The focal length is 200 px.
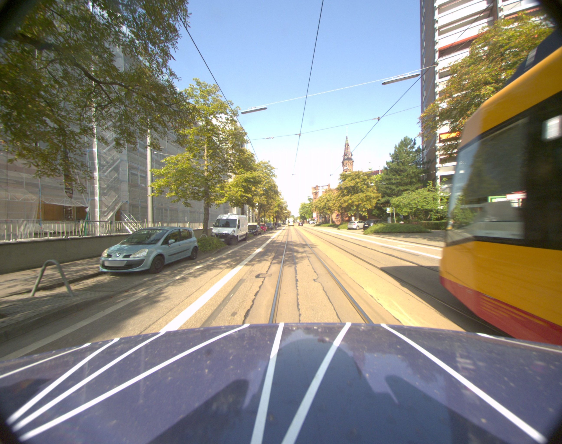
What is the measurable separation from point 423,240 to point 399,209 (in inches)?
592

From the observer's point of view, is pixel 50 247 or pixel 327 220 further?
pixel 327 220

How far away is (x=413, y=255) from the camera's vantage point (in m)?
8.78

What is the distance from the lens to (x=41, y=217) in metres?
13.2

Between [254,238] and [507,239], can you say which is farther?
[254,238]

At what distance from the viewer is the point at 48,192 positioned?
1509 cm

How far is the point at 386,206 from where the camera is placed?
117 ft

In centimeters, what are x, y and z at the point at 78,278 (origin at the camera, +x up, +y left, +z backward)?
(-172, 650, -629)

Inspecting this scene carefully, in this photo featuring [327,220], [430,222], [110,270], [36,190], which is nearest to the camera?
[110,270]

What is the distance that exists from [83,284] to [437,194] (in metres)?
29.8

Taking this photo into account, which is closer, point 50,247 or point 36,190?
point 50,247

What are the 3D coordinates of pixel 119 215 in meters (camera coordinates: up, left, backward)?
(0.97, 17.52, -21.26)

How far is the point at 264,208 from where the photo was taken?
4136 centimetres

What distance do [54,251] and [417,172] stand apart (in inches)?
1464

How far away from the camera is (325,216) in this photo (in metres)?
67.1

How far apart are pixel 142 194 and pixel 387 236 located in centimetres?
2817

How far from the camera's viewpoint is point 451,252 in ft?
31.5

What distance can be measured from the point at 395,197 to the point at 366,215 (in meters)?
26.6

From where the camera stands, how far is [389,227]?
20.0 m

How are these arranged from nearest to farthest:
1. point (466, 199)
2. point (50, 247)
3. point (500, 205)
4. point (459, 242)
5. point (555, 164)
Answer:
1. point (555, 164)
2. point (50, 247)
3. point (459, 242)
4. point (500, 205)
5. point (466, 199)

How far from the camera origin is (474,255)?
8688mm

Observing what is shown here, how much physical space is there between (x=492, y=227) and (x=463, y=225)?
72.2 inches

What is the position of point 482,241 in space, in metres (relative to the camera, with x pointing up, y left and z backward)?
(-1.01, -11.94, -11.76)
